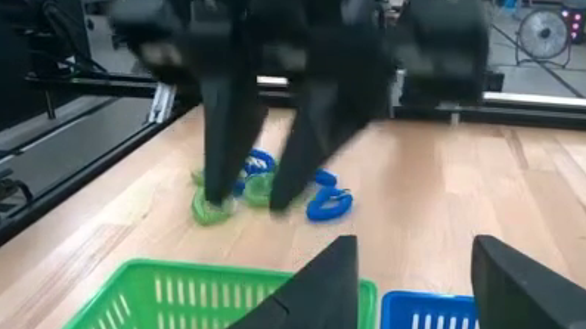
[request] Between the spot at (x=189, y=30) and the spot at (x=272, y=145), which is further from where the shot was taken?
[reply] the spot at (x=272, y=145)
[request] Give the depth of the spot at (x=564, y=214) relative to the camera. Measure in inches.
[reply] ~18.3 inches
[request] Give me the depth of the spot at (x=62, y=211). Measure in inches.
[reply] ~19.1 inches
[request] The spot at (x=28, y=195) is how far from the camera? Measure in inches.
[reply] ~19.3 inches
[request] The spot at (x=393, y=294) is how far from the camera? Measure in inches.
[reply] ~10.4 inches
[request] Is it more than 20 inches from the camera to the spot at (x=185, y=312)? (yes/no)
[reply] no
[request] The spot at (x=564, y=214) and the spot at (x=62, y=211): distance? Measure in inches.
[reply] ~19.7 inches
